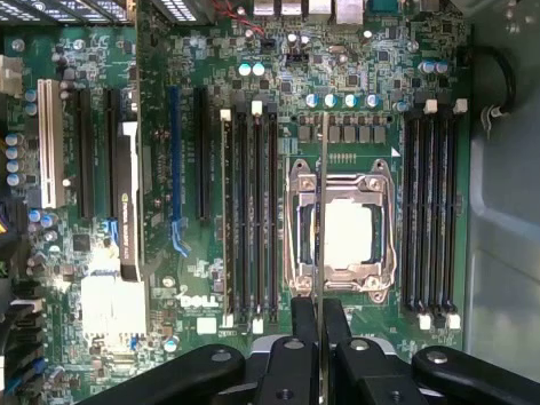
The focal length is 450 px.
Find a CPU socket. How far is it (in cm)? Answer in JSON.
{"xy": [359, 257], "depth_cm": 31.2}
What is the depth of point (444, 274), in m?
0.317
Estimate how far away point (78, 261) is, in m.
0.318
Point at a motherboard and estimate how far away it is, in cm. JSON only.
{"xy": [197, 166], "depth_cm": 30.6}
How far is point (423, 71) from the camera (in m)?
0.304
